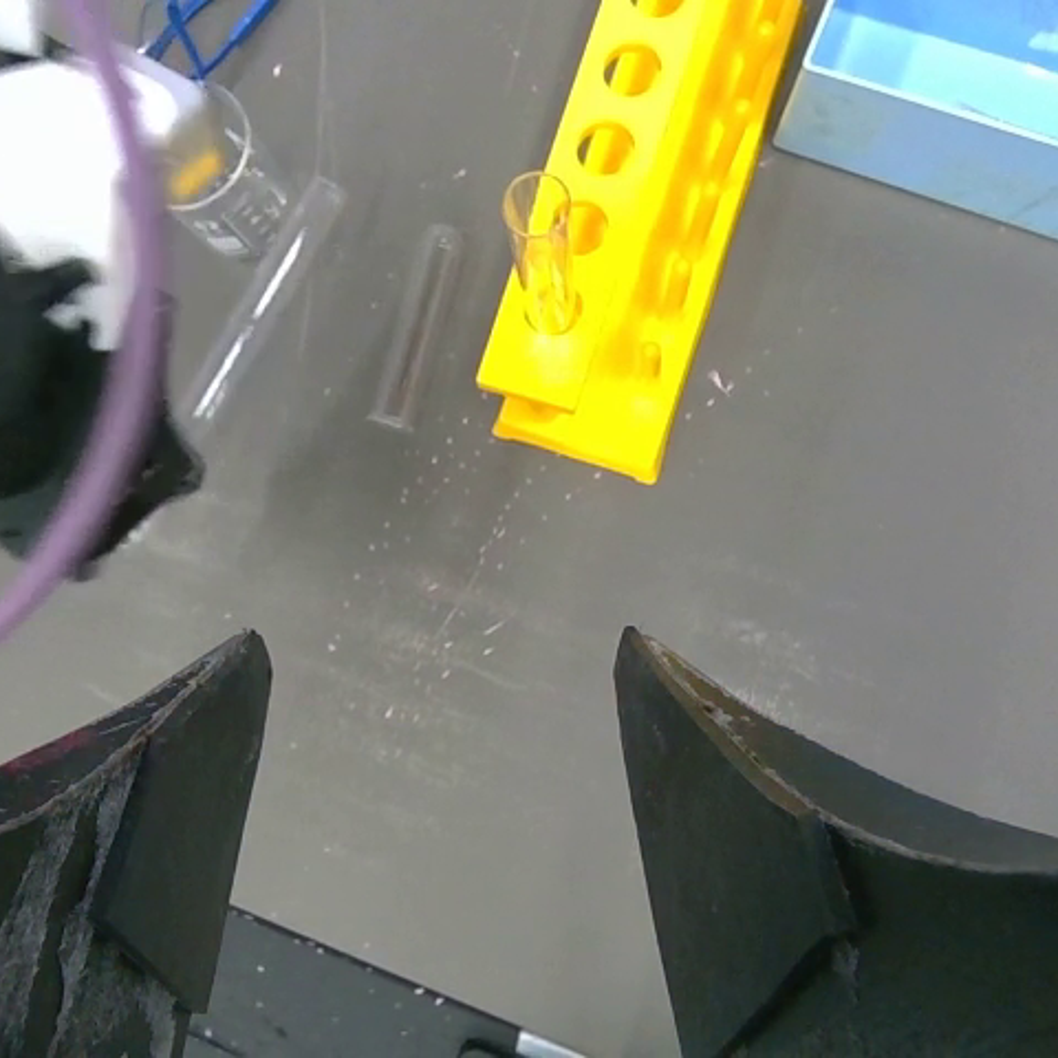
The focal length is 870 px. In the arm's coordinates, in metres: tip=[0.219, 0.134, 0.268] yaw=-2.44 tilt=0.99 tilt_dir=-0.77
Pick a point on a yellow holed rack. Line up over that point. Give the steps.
Yellow holed rack: pixel (655, 148)
Spot straight below the gripper: (526, 643)
Error right in the picture ≈ 0.054 m
Error up in the picture ≈ 0.182 m
Picture right, in the arm's axes = (cos(yaw), sin(yaw)) = (cos(-2.44), sin(-2.44)) = (-0.764, -0.645)
Picture up, in the arm's axes = (-sin(yaw), cos(yaw)) = (0.645, -0.764)
Move = error right × picture right + error up × picture up = 0.054 × (-0.764, -0.645) + 0.182 × (0.645, -0.764) = (0.076, -0.174) m
Goal = tip + move = (0.219, 0.134) + (0.076, -0.174) = (0.295, -0.040) m
Length of the move = √(0.076² + (-0.174)²) = 0.190 m
Already lined up (within 0.02 m)? 0.190 ≥ 0.02, so no
